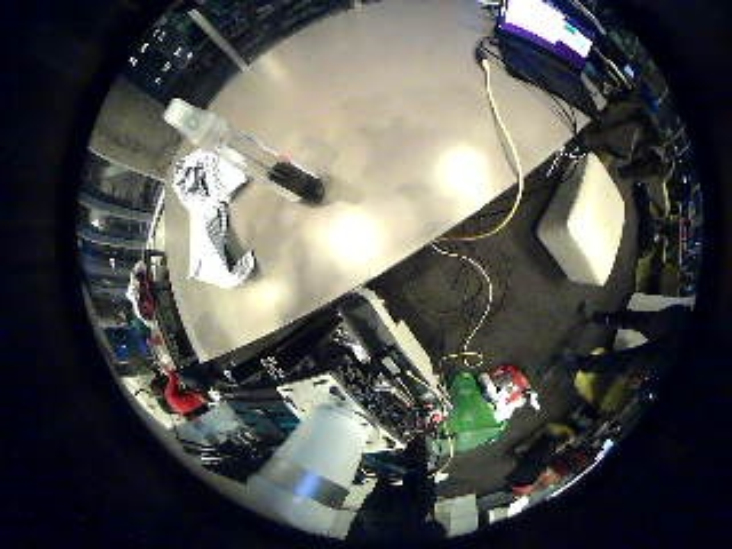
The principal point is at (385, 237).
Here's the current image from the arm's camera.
the depth at the spot at <474, 371>?
a. 0.781 m
b. 2.557 m
c. 1.722 m
d. 1.159 m
a
What's the distance from my viewpoint to the spot at <433, 161>?
a. 0.260 m
b. 0.520 m
a
what is distance between the spot at <481, 275> and the spot at <433, 161>
a. 0.799 m
b. 0.459 m
a
Which lies at a shorter distance from the camera: the spot at <481, 275> or the spot at <454, 94>?
a. the spot at <454, 94>
b. the spot at <481, 275>
a
